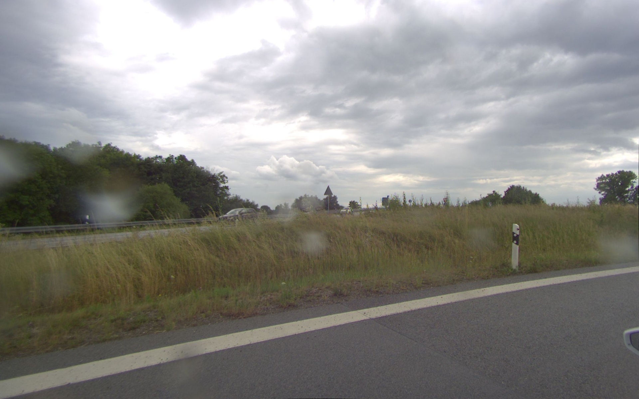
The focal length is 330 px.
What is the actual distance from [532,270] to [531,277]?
3.73 ft

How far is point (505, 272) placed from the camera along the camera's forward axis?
7.41 meters

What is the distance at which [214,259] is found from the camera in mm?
8267

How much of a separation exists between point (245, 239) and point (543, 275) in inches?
274

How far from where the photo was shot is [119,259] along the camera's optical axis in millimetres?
7280

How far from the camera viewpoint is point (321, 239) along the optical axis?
10101 mm

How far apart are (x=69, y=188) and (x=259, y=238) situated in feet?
112

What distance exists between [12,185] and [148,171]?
151ft

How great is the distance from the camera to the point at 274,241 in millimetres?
9873

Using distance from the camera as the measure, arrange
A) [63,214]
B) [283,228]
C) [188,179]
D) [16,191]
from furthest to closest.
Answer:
1. [188,179]
2. [63,214]
3. [16,191]
4. [283,228]

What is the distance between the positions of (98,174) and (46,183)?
17.2 ft

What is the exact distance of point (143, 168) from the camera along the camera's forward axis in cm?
7132

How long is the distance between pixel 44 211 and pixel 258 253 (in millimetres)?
31651

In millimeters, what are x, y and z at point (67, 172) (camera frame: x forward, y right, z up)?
(33873, -26360, 2936)

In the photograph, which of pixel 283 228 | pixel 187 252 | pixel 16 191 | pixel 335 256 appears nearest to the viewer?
pixel 187 252

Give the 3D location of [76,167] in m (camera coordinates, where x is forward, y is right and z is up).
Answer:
(33.98, -25.43, 3.40)

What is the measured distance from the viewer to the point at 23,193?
28242 millimetres

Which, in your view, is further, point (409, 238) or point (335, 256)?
point (409, 238)

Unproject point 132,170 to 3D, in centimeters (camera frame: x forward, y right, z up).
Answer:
(6866, -3964, 638)

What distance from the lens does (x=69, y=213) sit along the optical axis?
115 ft

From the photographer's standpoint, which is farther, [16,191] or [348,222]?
[16,191]

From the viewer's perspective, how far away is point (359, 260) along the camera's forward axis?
943cm

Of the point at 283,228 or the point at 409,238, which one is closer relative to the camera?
the point at 283,228
